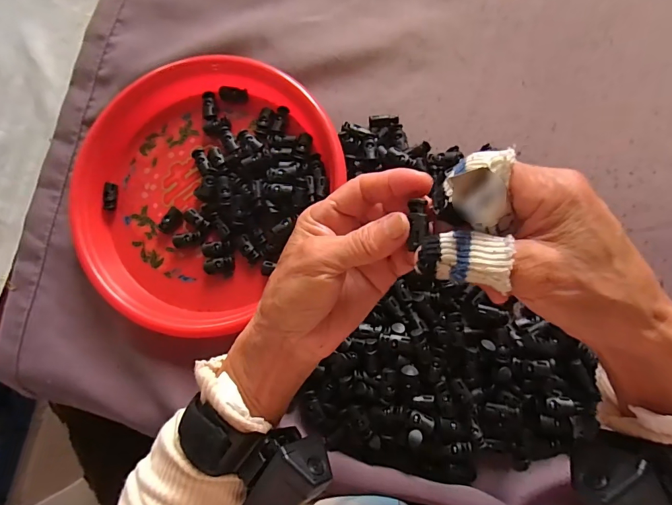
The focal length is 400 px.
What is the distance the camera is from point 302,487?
0.743 ft

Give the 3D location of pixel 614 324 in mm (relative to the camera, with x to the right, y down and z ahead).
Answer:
(120, 31, 175)

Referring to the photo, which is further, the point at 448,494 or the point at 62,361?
the point at 62,361

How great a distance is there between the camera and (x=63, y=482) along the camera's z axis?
2.525 ft

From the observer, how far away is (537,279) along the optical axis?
0.177 m

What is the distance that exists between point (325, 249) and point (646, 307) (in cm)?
14.6

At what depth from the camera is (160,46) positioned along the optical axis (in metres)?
0.423

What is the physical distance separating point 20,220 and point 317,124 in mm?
324

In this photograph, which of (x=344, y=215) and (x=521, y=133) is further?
(x=521, y=133)

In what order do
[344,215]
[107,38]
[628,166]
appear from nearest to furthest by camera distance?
[344,215], [628,166], [107,38]

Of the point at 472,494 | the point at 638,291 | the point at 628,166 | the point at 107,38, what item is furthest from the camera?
the point at 107,38

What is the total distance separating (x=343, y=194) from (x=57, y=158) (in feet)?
1.129

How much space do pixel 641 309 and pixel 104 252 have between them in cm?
40.9

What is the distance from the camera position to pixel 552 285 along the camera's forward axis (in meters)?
0.175

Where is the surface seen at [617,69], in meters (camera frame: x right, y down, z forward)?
(0.252, -0.163, 0.365)

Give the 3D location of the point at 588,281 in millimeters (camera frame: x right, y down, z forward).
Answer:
(107, 12, 171)

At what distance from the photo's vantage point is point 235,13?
41.7 centimetres

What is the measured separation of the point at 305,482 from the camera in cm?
22.7

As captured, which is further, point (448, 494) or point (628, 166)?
point (628, 166)

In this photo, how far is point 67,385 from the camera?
1.223 ft

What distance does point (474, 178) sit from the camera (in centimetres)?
19.0

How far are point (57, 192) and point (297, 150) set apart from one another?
0.252 metres

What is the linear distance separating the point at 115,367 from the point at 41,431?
519 millimetres
